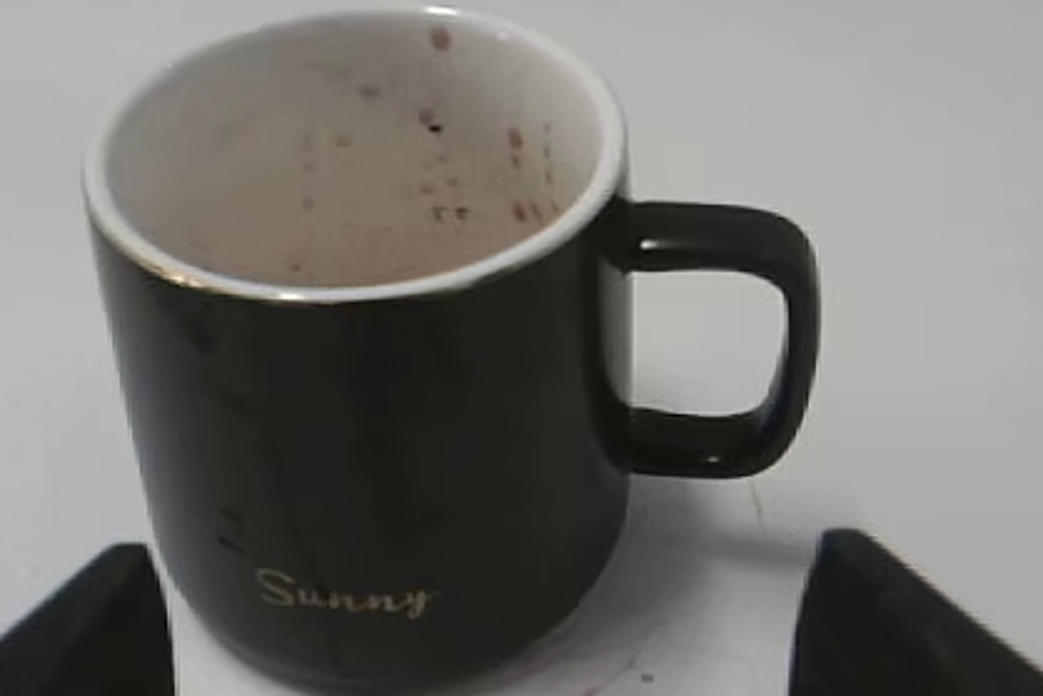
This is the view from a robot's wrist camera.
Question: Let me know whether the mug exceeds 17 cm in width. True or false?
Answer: False

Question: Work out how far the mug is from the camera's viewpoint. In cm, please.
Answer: 16.2 cm

